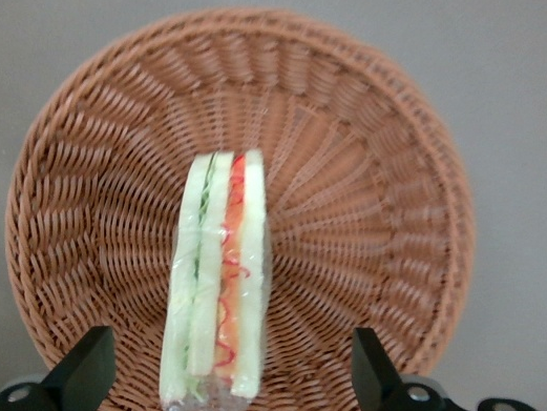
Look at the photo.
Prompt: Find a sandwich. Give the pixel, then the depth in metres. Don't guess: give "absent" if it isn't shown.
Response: (222, 283), 0.210 meters

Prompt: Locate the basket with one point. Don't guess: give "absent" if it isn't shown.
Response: (390, 207)

